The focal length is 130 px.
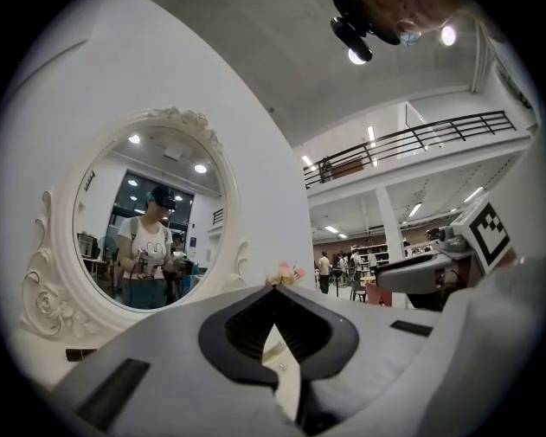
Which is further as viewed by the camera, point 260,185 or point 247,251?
point 260,185

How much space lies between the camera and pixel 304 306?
0.062 meters

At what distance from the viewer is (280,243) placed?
0.684m

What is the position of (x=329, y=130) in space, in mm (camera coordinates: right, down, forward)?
(1955, -3070, 3820)

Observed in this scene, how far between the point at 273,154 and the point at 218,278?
0.835 metres

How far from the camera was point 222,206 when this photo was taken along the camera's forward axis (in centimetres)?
49.5

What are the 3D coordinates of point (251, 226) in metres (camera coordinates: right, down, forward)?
(-0.090, 0.032, 0.536)

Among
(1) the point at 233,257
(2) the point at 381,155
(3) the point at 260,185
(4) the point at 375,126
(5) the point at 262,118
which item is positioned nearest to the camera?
(1) the point at 233,257

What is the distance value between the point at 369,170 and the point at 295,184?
250.9 centimetres

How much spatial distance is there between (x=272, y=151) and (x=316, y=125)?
425.5 cm

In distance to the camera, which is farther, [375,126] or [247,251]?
[375,126]

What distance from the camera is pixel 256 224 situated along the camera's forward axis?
0.564 m

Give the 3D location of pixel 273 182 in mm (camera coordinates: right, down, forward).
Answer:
(0, -221, 774)

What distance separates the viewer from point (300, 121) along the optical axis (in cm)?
379.4

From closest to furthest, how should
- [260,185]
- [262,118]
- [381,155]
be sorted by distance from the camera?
[260,185]
[262,118]
[381,155]

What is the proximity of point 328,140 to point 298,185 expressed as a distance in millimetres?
4371

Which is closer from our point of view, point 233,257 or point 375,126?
point 233,257

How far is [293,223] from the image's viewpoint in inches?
34.40

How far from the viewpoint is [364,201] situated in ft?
9.865

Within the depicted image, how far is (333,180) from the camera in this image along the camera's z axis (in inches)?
116.44

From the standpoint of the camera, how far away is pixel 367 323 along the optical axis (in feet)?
0.138

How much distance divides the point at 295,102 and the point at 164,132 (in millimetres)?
4605

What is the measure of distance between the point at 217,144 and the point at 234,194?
21.8cm
